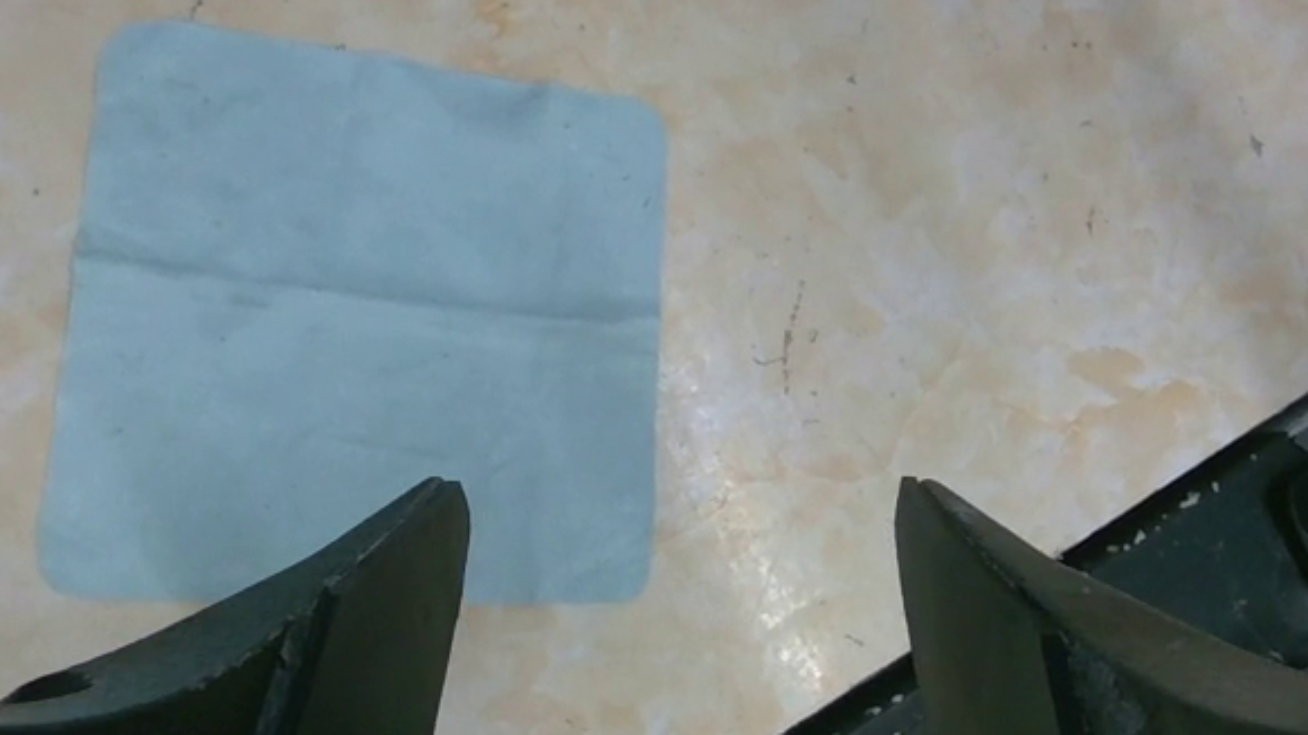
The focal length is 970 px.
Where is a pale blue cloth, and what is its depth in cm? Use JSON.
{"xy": [367, 250], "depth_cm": 23.9}
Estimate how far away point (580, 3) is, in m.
0.262
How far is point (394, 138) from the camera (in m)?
0.243
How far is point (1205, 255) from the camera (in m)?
0.326
